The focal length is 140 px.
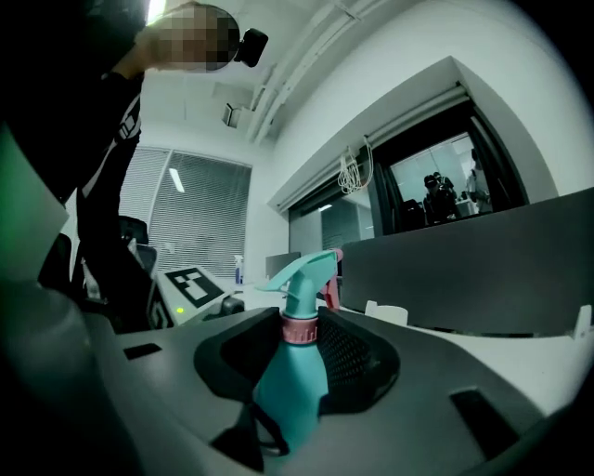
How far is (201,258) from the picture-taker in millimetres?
1481

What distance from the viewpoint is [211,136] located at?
1.609 m

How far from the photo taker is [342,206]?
4.452 feet

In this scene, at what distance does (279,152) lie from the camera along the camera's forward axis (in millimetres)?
1740

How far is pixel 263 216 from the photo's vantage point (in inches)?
74.86

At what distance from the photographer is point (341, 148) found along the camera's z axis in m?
0.906

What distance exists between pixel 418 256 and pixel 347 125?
0.868m

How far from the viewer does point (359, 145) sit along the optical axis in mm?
853

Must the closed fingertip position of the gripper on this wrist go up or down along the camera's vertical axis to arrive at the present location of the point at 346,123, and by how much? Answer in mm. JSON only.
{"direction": "up", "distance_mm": 776}

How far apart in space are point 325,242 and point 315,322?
4.799 feet

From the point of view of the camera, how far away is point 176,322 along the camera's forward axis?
0.075 meters

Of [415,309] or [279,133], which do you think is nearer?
[415,309]

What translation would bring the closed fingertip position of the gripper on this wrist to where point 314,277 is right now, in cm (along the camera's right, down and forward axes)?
(1.9, -2.3, 0.0)

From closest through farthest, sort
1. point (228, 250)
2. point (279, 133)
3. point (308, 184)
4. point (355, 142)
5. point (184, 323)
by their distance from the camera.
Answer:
point (184, 323) → point (355, 142) → point (308, 184) → point (228, 250) → point (279, 133)

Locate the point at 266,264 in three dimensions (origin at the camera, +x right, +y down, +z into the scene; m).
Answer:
(-0.337, 0.271, 1.466)

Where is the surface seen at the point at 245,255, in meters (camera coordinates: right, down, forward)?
(-0.678, 0.206, 1.731)

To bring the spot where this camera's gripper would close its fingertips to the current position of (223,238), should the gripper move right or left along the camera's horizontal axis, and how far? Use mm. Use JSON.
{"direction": "left", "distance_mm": 929}

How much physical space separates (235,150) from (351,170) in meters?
1.783

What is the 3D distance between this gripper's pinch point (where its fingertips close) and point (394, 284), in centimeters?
35.0

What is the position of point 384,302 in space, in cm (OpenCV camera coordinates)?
(24.5, 18.0, 34.3)

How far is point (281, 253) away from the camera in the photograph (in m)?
1.966

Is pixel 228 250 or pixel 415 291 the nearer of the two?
pixel 415 291

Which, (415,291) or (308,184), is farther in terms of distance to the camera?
(308,184)

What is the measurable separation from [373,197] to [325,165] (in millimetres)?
538

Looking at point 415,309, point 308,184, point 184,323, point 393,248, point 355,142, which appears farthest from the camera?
point 308,184

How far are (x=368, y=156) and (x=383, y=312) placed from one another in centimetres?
97.5

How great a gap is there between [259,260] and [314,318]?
1805 mm
